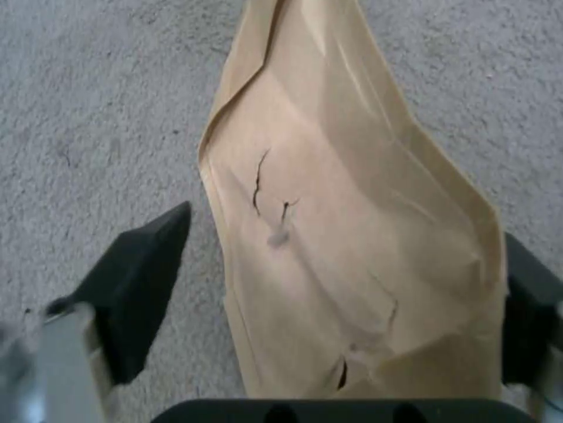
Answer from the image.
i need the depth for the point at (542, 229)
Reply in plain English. The estimated depth of the point at (542, 229) from the camera is 0.147m.
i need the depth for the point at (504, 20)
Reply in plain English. The estimated depth of the point at (504, 20) from the camera is 0.186m.
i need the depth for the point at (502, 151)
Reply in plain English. The estimated depth of the point at (502, 151) from the camera is 0.160m.
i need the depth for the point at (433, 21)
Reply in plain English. The estimated depth of the point at (433, 21) from the camera is 0.188m.
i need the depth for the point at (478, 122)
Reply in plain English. The estimated depth of the point at (478, 122) from the camera is 0.166m.
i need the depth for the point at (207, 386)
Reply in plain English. The estimated depth of the point at (207, 386) from the camera is 0.143m.
